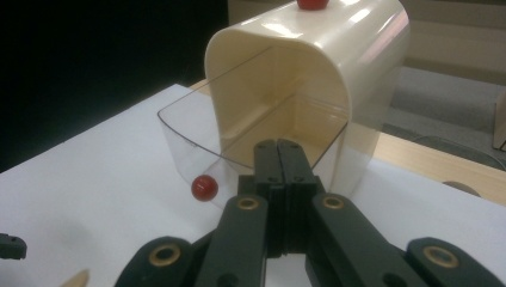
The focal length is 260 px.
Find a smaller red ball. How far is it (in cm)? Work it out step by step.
Location: (204, 184)
Edges: (194, 179), (213, 197)
Size in pixels = sqrt((213 - 194)^2 + (197 - 179)^2) = 26 px
Physical size: about 1.7 cm
Distance from the camera = focal length * physical size / size in pixels = 260 * 1.7 / 26 = 17.0 cm
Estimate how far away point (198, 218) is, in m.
0.311
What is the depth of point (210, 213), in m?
0.315
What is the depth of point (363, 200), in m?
0.321
